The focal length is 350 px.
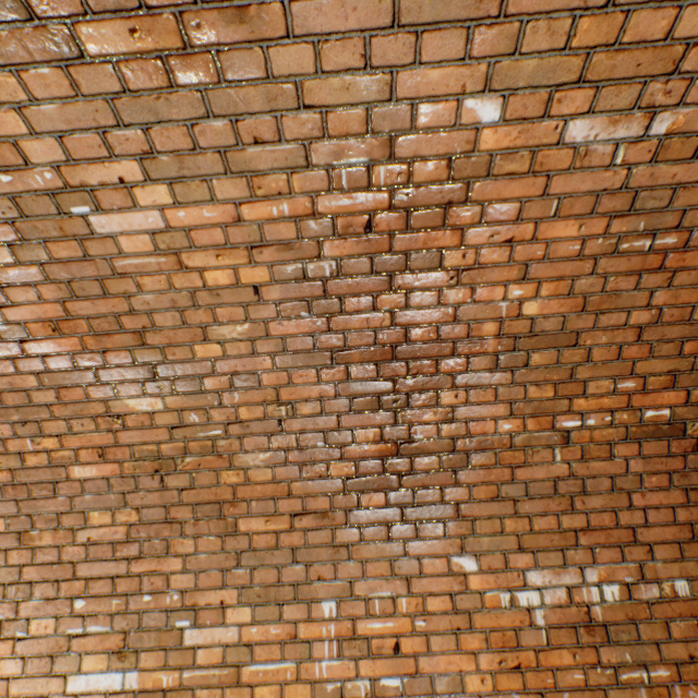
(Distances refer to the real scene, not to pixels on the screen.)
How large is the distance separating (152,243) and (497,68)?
1.46 metres

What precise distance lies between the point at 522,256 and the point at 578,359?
2.18 ft

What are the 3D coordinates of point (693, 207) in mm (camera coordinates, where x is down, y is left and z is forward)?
(-597, -1455, 1476)

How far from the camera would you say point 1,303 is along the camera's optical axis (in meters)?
1.65

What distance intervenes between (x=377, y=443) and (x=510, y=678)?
1363 mm

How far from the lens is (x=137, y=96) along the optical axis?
1.15m

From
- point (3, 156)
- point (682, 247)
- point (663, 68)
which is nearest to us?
point (663, 68)

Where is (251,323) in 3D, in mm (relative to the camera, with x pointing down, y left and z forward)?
(-127, 483, 1728)

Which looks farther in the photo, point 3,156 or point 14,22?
point 3,156

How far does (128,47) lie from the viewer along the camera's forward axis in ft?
3.44

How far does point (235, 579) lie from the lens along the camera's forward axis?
1.95 m

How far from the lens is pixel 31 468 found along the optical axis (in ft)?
6.51

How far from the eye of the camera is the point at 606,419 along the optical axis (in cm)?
190

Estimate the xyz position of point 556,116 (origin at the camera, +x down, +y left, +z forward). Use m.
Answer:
(-0.83, -0.74, 1.24)

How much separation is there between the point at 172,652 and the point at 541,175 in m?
2.94

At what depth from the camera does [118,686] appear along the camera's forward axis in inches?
73.3

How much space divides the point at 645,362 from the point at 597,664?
1579 mm

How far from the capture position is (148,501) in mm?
1991

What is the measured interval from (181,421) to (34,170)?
1.26 m

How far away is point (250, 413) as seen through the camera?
191 centimetres

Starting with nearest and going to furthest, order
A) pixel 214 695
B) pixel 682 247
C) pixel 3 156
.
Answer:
pixel 3 156
pixel 682 247
pixel 214 695

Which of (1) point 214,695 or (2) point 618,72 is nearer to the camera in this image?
(2) point 618,72

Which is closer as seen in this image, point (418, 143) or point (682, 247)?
point (418, 143)
